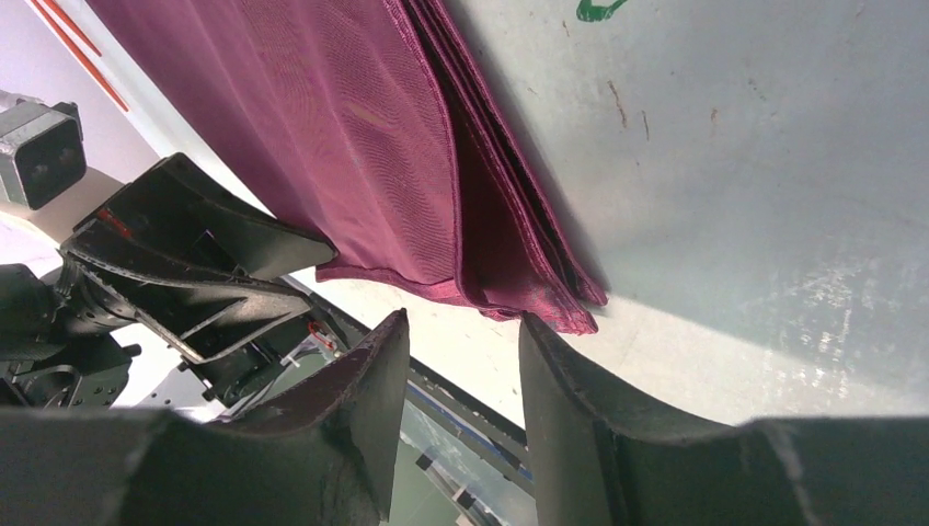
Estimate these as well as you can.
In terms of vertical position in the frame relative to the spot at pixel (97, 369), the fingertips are further up.
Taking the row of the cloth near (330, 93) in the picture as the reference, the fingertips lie below it.
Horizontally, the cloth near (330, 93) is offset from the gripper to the left.
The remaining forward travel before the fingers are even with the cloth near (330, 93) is 2.6 inches.
